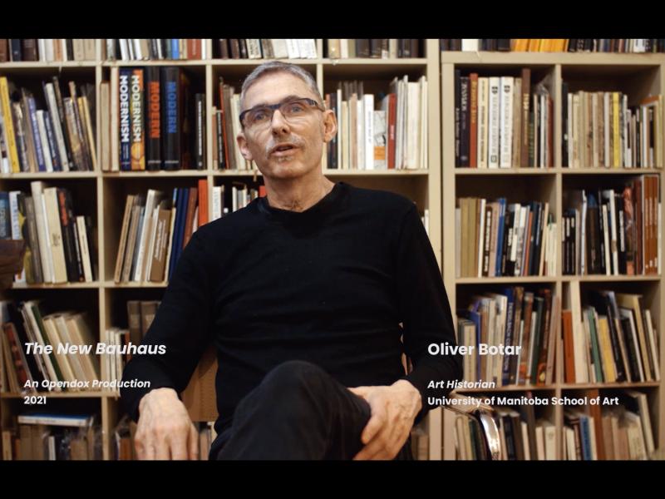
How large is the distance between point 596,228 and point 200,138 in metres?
1.22

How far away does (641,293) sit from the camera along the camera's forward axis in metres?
1.92

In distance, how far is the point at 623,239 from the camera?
1.82 metres

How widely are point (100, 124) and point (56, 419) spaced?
35.8 inches

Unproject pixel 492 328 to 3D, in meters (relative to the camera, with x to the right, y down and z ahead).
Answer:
(0.49, 0.24, 1.83)

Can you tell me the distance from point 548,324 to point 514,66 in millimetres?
806

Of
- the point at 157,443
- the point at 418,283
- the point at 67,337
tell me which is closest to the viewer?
the point at 157,443

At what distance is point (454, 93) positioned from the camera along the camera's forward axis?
1813 mm

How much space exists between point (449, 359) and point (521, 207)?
2.44ft

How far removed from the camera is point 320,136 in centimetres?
135

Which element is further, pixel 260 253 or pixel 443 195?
pixel 443 195

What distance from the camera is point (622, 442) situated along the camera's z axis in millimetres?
1853

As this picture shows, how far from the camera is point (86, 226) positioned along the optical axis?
1822 millimetres

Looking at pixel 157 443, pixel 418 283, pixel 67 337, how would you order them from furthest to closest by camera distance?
pixel 67 337 → pixel 418 283 → pixel 157 443

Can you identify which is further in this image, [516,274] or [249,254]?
[516,274]

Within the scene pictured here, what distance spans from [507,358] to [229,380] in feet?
3.03

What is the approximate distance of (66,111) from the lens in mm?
1780

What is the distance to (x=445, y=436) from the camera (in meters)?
1.92

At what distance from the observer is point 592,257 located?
5.98ft

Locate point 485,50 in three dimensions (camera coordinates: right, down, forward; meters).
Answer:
(0.46, -0.60, 1.82)

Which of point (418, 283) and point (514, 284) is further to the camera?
point (514, 284)

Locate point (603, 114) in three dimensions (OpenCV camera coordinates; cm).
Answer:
(82, -41, 182)

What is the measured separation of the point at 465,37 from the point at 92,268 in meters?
1.28
